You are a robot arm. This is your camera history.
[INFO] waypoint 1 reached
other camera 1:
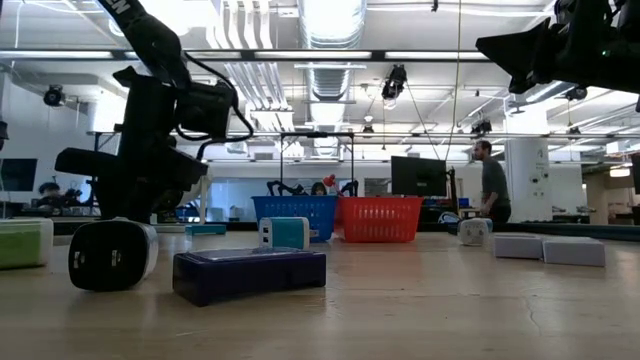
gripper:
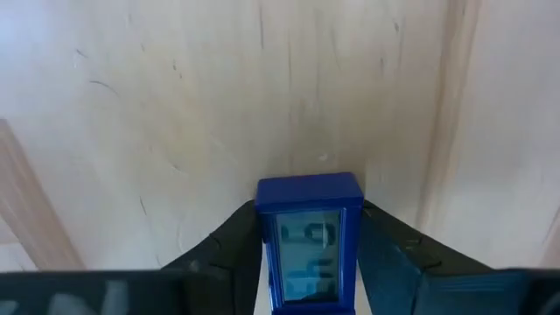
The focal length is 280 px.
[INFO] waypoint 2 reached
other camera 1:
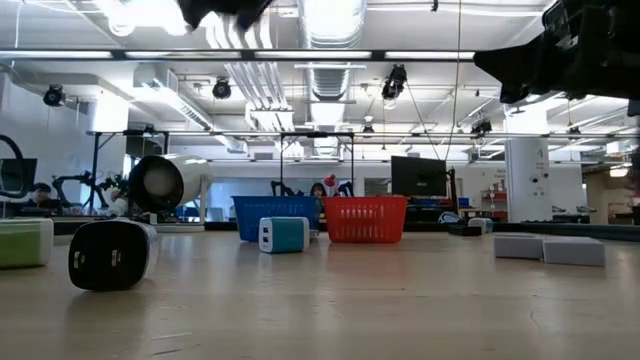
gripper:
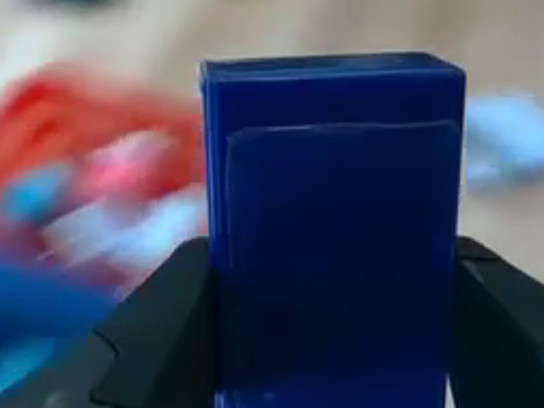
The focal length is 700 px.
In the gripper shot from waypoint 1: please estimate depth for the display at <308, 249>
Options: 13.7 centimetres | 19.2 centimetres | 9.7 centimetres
9.7 centimetres
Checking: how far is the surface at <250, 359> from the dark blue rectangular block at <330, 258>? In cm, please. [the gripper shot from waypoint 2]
1.8 centimetres.
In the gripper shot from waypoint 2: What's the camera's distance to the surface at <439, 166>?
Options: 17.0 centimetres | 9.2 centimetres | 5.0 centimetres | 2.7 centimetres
9.2 centimetres
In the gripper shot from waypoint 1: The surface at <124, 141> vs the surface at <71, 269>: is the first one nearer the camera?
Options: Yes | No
Yes
